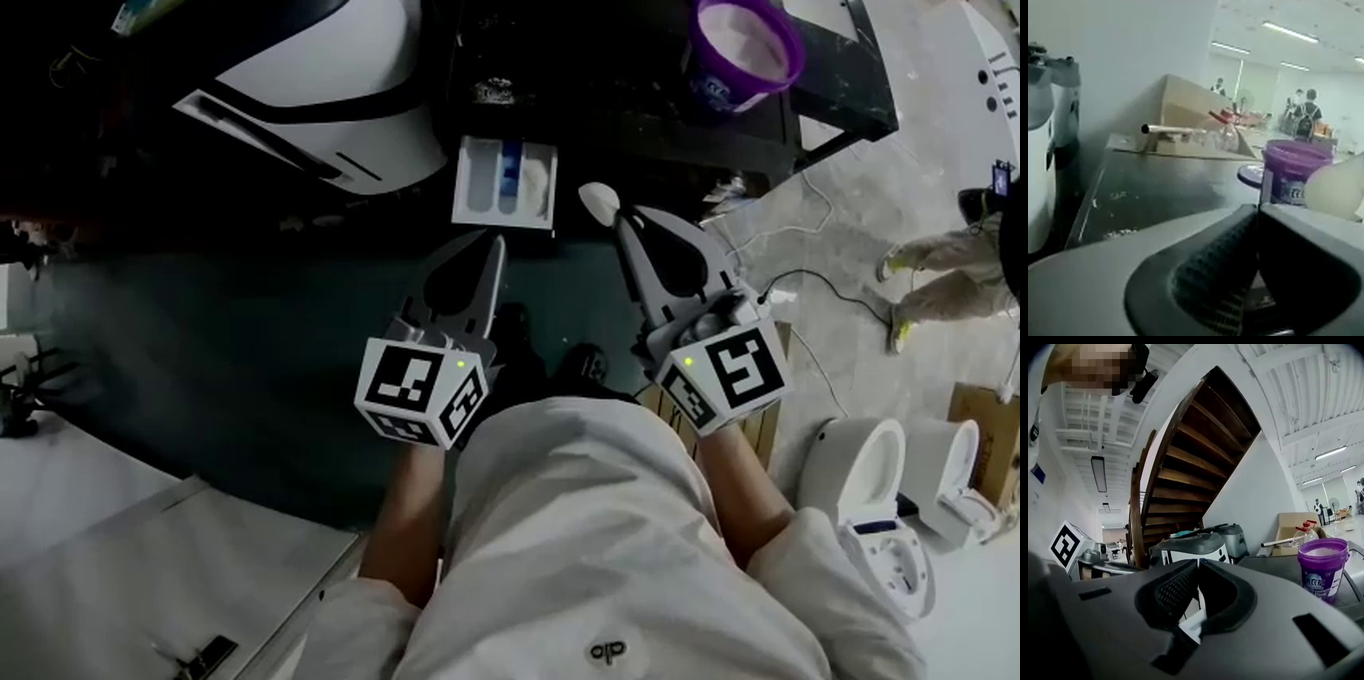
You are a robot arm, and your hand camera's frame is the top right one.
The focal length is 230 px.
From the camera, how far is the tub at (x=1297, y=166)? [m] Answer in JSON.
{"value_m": 0.45}
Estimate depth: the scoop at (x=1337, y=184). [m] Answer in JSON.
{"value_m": 0.17}
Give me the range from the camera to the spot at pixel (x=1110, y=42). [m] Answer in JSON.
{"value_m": 1.40}
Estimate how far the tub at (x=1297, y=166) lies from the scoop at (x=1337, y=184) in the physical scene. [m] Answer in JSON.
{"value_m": 0.30}
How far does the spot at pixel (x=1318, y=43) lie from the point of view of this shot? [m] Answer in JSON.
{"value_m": 3.64}
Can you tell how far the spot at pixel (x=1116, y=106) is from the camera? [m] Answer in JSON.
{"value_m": 1.61}
